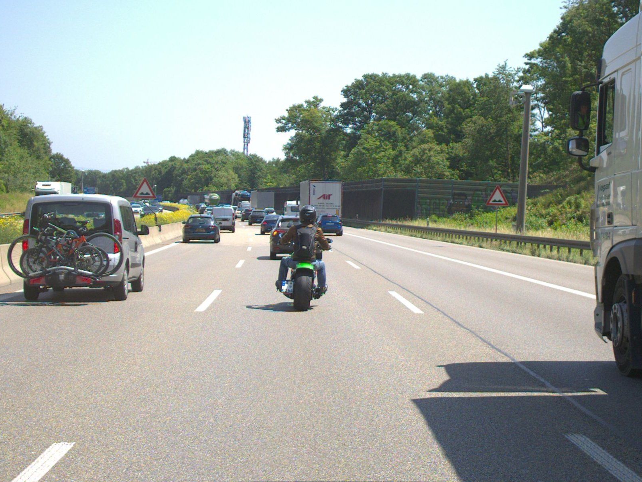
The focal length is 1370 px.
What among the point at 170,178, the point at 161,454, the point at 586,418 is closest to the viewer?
the point at 161,454

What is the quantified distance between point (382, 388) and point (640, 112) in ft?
11.4

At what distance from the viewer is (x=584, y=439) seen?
31.2ft

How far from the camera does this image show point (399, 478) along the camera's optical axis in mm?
7926

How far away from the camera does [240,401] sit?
11.1 metres

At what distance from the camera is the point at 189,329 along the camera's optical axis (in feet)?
59.2

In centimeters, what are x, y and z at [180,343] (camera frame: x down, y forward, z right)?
(119, 1615, -165)

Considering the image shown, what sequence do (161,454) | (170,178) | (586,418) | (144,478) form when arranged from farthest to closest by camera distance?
(170,178)
(586,418)
(161,454)
(144,478)

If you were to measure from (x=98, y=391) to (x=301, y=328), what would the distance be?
6.89m

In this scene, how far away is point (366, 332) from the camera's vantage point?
17788 mm

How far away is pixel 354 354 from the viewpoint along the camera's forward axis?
596 inches

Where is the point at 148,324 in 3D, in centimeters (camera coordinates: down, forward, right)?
(113, 1870, -235)

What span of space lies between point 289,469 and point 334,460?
500mm

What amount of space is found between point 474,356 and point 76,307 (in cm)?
874

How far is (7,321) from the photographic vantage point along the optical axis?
19.0 metres

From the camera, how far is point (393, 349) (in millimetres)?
15740

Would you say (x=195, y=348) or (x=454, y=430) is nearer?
(x=454, y=430)

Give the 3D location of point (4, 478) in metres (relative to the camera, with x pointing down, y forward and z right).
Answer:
(1.35, 7.92, -1.82)

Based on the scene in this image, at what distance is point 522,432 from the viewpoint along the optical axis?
979 centimetres

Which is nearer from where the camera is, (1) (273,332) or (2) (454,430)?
(2) (454,430)

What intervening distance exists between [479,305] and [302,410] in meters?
13.1

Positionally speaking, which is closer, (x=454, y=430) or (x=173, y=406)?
(x=454, y=430)

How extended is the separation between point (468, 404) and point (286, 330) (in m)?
7.16
